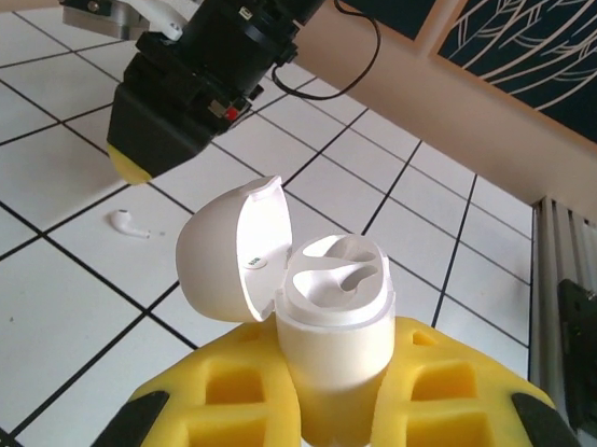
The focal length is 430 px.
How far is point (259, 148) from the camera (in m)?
0.500
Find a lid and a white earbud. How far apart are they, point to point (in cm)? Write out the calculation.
Lid: at (234, 245), depth ≈ 6.9 cm
White earbud: at (122, 221), depth ≈ 34.1 cm
Gap in the image plane ≈ 14.6 cm
Depth gap = 34.1 - 6.9 = 27.2 cm
Total distance = √(gap in the image plane² + depth gap²) = √(14.6² + 27.2²) = 30.9 cm
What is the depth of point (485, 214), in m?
0.583
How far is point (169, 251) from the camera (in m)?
0.347
